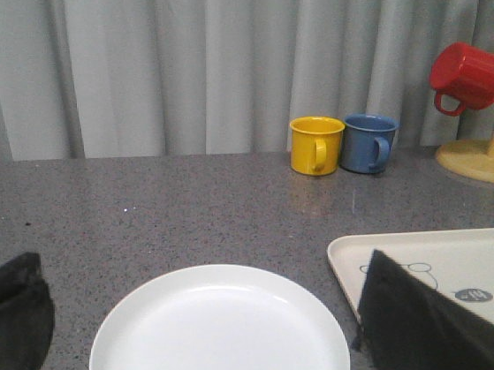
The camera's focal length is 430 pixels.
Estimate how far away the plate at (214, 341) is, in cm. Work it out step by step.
Actual size ≈ 18.8 cm
Opposite edges: (94, 342), (345, 342)
Apparent size = 345 - 94 = 251 px
Depth = focal length * actual size / apparent size = 430 * 18.8 / 251 = 32.2 cm
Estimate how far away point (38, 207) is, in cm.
57.1
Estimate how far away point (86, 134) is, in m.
0.706
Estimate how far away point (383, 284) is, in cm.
9.1
